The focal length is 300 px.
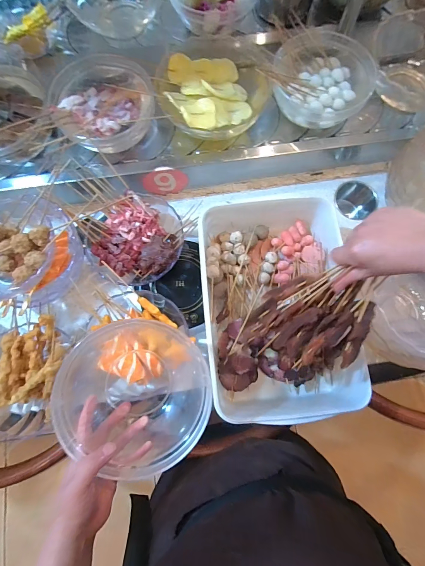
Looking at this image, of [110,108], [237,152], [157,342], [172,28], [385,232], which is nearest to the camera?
[385,232]

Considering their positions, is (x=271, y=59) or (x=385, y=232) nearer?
(x=385, y=232)

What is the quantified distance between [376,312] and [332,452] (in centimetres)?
94.1

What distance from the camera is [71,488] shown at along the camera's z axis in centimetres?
35.9

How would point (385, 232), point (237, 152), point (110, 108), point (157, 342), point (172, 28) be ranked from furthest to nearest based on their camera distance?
point (172, 28), point (237, 152), point (110, 108), point (157, 342), point (385, 232)

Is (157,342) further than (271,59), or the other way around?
(271,59)

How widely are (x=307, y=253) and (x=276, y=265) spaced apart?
0.224 feet

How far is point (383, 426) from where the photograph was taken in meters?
1.15

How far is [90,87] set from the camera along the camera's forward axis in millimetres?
592

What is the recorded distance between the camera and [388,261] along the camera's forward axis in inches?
13.01

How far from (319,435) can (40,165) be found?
131.9 centimetres

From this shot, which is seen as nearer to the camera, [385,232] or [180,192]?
[385,232]

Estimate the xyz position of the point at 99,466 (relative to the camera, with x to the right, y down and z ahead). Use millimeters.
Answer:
(-139, 226, 365)

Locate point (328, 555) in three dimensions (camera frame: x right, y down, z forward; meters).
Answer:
(0.085, 0.198, 0.216)

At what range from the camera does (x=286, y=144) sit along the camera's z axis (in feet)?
2.08

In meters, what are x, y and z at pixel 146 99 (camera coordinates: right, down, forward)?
(-0.131, -0.366, 0.590)

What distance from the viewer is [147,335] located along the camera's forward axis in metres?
0.52

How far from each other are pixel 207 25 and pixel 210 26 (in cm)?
1.4

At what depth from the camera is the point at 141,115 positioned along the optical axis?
0.59 m

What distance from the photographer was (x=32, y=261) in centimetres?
51.9

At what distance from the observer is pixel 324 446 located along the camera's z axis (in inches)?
46.73

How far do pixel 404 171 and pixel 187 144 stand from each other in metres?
0.43

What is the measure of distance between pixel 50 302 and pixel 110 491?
389 millimetres
